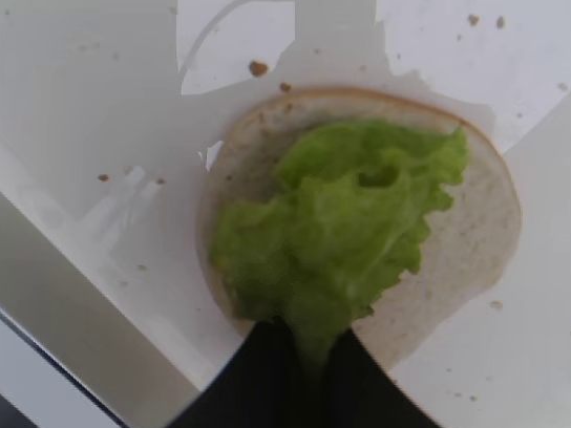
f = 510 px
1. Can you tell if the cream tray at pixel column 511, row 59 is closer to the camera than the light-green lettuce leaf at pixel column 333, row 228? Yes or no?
no
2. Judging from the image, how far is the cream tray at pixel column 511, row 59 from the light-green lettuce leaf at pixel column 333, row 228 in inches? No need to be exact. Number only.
3
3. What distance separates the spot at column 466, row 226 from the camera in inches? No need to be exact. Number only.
5
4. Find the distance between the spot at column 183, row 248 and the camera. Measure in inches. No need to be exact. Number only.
6
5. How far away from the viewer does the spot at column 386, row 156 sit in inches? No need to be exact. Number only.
4
